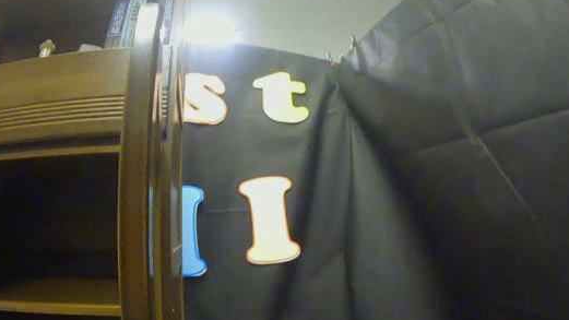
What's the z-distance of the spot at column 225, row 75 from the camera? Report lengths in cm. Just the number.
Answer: 135
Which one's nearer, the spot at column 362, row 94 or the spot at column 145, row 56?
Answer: spot at column 145, row 56
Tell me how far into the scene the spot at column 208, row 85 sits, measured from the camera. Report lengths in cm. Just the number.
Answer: 130
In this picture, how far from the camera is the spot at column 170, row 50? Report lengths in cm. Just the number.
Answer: 47
